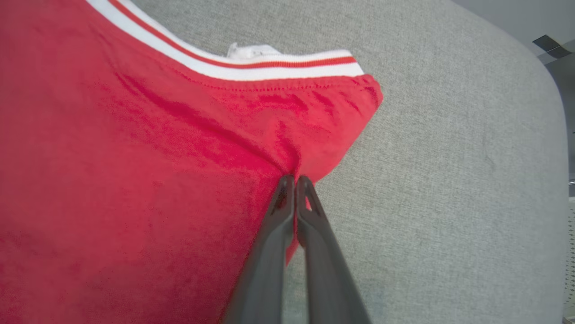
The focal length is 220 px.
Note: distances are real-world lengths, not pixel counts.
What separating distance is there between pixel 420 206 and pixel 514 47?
22.6cm

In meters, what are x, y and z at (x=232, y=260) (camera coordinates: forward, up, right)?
(0.116, -0.053, -0.028)

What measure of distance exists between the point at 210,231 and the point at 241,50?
10.8cm

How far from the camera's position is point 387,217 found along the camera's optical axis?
0.142 meters

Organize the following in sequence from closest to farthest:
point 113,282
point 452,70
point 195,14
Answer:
point 113,282 → point 195,14 → point 452,70

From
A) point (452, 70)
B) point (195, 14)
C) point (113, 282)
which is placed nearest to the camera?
point (113, 282)

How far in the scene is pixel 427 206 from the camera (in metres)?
0.152

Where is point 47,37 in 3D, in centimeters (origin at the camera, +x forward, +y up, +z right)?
(10.6, 6.4, -12.3)

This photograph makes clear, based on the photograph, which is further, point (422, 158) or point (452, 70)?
point (452, 70)

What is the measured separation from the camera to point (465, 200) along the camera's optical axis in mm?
162

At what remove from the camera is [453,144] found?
0.546 feet

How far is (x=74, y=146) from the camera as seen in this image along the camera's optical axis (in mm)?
106

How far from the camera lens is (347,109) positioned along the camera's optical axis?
0.428 ft

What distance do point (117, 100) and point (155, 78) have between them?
0.023 metres

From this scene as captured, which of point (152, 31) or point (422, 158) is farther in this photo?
point (422, 158)

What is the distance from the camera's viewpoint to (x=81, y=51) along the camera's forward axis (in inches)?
4.32

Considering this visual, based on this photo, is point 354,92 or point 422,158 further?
point 422,158

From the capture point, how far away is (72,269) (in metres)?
0.102

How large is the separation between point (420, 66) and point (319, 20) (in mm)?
88

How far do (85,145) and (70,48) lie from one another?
0.170 ft

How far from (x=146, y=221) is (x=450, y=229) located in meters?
0.194

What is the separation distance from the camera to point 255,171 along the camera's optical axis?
0.124 meters

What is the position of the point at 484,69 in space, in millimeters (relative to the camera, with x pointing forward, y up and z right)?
(194, 84, 182)
